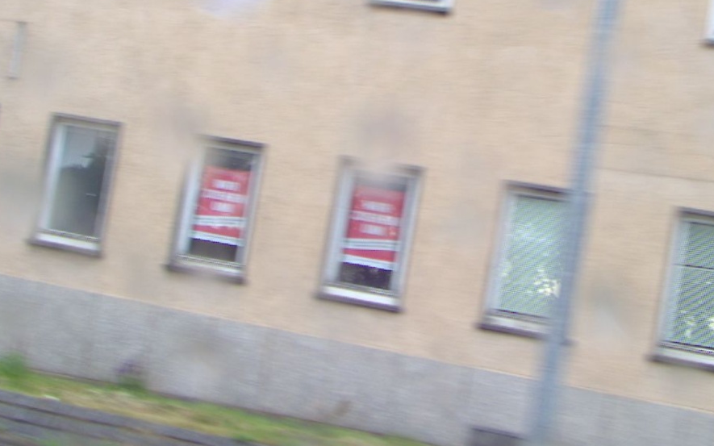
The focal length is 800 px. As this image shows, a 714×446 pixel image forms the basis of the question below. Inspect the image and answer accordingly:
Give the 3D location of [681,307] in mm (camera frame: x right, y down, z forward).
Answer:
(3330, 829, 7921)

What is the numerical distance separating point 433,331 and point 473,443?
3.95 feet

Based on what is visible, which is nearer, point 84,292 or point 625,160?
point 625,160

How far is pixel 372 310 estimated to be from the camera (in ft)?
28.2

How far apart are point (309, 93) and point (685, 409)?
203 inches

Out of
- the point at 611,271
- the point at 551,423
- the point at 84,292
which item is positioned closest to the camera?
the point at 551,423

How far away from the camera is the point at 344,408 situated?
851cm

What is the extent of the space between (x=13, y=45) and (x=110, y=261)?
2.84 meters

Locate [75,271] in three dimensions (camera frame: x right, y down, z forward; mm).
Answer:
(-3284, 563, 9564)

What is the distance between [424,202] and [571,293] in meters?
3.35

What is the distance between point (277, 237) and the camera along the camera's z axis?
9014 mm

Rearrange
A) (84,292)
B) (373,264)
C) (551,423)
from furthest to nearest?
1. (84,292)
2. (373,264)
3. (551,423)

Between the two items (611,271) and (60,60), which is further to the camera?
(60,60)

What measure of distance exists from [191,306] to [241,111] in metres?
2.20

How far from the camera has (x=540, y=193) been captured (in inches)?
329

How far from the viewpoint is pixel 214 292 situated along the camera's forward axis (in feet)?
30.0

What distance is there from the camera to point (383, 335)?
27.9 feet

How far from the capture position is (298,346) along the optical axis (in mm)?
8747

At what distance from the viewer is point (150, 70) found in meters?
9.61

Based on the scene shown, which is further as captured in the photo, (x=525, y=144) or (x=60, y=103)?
(x=60, y=103)

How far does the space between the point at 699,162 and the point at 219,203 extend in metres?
5.27

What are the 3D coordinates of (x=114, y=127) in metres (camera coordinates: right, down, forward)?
(-2.79, -1.06, 9.61)

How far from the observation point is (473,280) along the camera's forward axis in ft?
27.5
